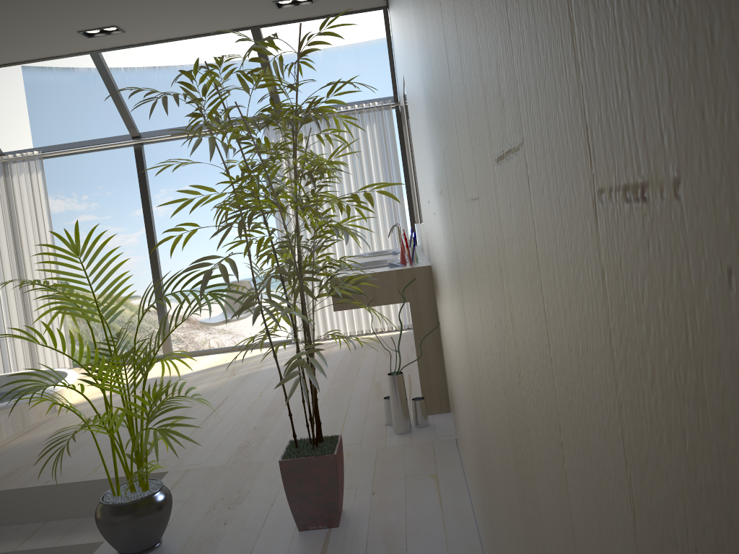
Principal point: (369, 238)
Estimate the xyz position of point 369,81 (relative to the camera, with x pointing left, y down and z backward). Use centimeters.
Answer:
(1, -394, -1599)

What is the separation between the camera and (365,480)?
2596 millimetres

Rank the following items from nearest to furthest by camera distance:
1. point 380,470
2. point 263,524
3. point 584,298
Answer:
point 584,298, point 263,524, point 380,470

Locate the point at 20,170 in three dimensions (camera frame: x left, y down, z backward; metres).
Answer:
(3.25, -0.63, -5.95)

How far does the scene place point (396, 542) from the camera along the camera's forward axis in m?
2.06

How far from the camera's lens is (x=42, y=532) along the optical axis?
2.92 metres

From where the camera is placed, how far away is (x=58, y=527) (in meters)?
2.95

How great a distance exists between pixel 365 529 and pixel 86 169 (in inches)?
576

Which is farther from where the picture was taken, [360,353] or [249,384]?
[360,353]

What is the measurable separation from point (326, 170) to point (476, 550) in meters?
1.33

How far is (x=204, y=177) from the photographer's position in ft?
52.5

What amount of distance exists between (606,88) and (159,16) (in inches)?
196

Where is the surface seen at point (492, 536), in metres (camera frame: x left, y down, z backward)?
(-0.29, 0.71, -1.51)

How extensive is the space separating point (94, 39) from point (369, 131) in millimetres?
2378

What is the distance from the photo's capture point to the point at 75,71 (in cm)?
1492

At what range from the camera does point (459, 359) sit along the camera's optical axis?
190 cm

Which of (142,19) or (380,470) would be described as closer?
(380,470)

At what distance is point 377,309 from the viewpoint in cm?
585

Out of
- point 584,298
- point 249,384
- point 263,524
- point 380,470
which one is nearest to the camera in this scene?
point 584,298

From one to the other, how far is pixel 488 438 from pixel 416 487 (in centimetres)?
130

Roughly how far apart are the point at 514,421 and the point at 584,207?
534 millimetres

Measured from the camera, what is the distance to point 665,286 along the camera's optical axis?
0.29 m

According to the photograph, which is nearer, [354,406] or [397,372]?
[397,372]
